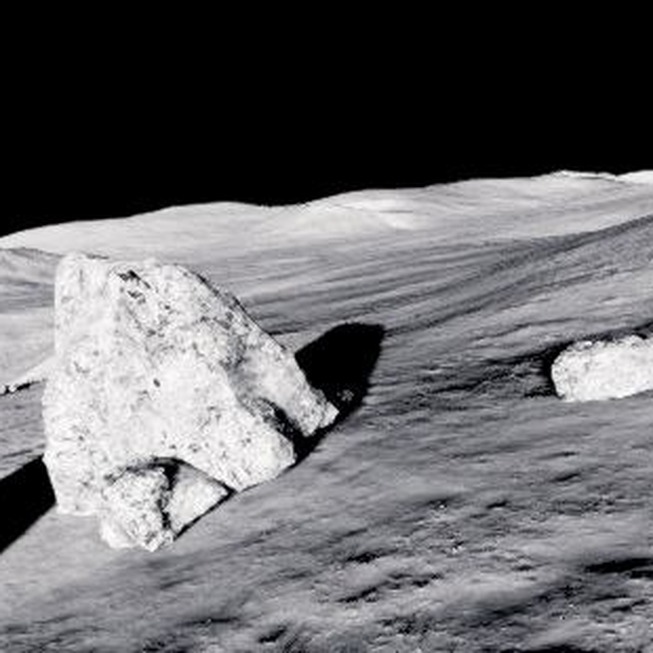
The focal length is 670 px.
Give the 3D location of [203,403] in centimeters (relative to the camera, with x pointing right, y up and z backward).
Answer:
(-268, -180, -1517)

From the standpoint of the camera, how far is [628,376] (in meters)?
14.1

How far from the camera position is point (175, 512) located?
1394 cm

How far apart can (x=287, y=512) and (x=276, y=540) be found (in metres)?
1.20

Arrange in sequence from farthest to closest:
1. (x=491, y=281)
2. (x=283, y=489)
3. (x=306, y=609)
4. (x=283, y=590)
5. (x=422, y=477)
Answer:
(x=491, y=281) > (x=283, y=489) > (x=422, y=477) > (x=283, y=590) > (x=306, y=609)

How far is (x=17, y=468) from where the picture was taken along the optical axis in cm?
2645

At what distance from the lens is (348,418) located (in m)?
19.0

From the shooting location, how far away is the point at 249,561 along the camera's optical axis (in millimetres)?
11516

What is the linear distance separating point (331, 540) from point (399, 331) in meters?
25.1

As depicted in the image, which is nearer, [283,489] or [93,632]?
[93,632]

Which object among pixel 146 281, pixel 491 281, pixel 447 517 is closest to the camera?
pixel 447 517

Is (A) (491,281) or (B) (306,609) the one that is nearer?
(B) (306,609)

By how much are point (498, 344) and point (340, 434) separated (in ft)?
29.0

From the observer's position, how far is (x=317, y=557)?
34.9 ft

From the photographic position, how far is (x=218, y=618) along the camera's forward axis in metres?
9.61

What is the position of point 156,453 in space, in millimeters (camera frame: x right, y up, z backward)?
(-3666, -2875, -14880)

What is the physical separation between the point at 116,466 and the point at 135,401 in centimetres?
144

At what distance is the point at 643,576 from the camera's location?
7295mm

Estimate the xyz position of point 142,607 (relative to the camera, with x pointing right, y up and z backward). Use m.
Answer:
(-3.12, -4.79, -11.09)

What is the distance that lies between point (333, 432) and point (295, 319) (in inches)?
1758

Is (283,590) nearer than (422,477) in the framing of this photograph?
Yes

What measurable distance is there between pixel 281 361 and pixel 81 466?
5.16 metres

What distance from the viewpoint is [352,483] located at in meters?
13.6
